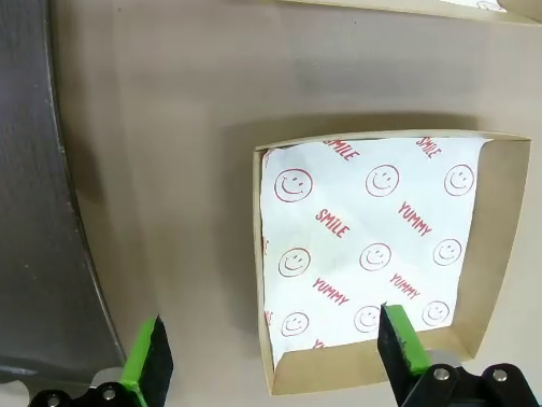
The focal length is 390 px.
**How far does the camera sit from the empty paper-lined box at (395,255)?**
20.6 centimeters or so.

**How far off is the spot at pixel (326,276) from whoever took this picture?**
The depth is 21.0 centimeters.

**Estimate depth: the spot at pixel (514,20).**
I'd say 13.7 centimeters.

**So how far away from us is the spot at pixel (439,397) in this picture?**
Maybe 8.3 centimeters.

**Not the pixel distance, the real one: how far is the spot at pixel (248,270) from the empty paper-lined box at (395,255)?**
The distance is about 8.0 centimeters.

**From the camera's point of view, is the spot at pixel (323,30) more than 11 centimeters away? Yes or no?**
yes

